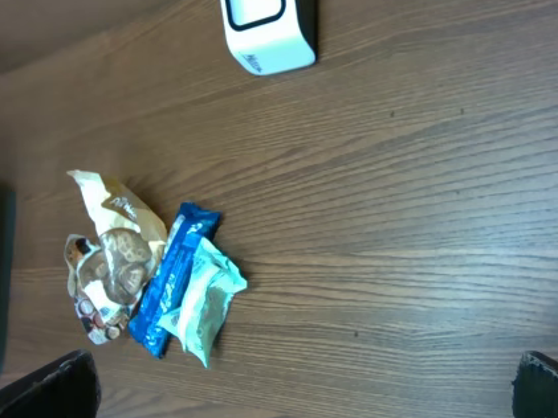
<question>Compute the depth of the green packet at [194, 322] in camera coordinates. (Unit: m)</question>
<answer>0.452 m.</answer>
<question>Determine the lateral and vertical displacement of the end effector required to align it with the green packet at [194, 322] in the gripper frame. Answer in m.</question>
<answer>Left by 0.117 m; down by 0.218 m.</answer>
